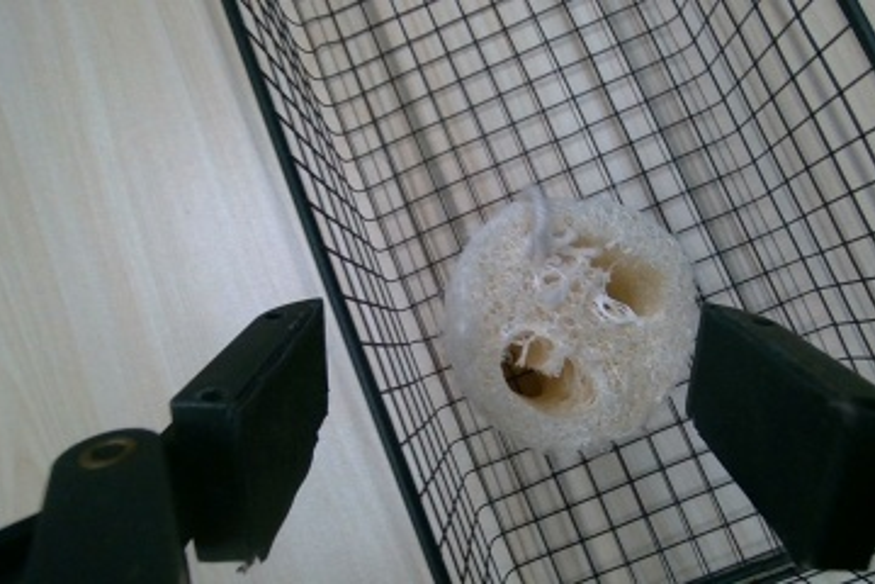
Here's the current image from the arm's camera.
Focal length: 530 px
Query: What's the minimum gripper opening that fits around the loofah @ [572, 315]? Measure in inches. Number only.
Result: 2.3
